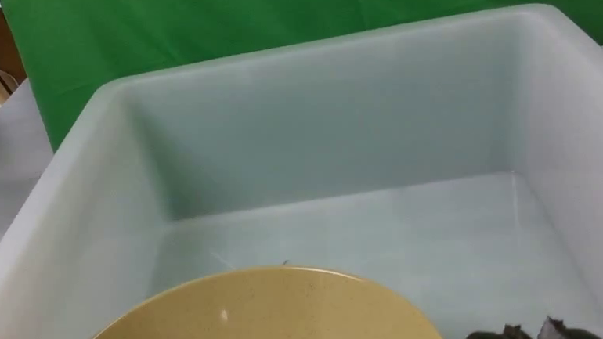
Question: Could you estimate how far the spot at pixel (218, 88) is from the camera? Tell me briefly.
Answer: Estimated at 0.605 meters.

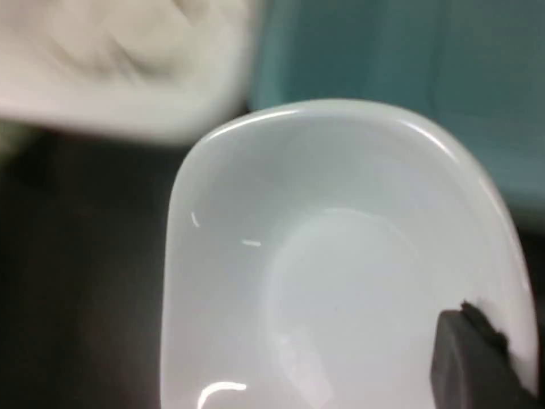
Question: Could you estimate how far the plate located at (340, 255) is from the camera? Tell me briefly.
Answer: Estimated at 0.144 meters.

